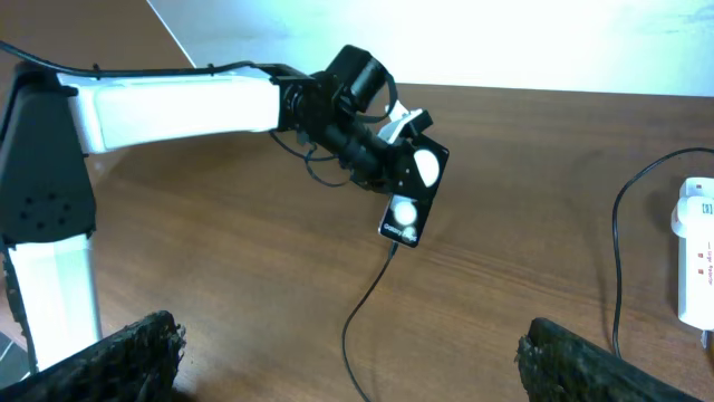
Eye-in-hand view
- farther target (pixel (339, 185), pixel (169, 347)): Pixel (339, 185)
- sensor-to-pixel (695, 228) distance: 43.0 cm
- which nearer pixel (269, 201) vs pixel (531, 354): Pixel (531, 354)
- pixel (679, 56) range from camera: 56.6 cm
